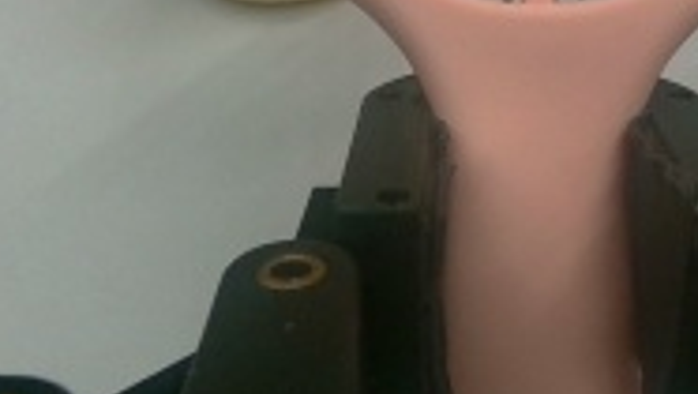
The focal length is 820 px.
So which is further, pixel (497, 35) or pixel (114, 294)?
Pixel (114, 294)
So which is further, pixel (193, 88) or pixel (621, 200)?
Pixel (193, 88)
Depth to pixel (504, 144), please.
Approx. 7.9 centimetres
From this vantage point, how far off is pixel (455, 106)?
Approx. 8.0 centimetres
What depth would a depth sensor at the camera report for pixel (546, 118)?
Approx. 7.7 centimetres
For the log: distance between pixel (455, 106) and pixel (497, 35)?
Approx. 0.8 centimetres
